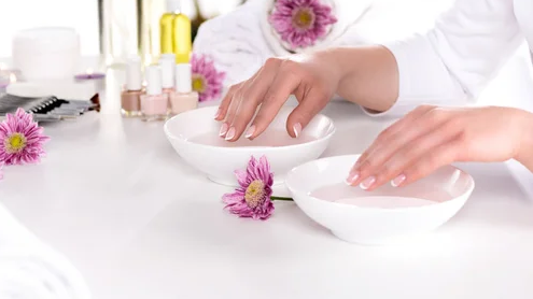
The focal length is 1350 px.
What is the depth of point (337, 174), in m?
1.20
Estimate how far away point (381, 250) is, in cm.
112.6
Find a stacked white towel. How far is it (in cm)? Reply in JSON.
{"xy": [256, 32], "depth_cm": 159.9}
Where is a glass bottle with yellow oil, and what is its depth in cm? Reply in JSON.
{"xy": [176, 26], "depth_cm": 157.3}
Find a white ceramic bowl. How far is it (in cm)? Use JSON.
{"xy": [379, 202], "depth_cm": 116.3}
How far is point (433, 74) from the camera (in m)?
1.50
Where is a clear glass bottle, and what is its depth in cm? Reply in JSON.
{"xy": [150, 11], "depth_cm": 162.0}
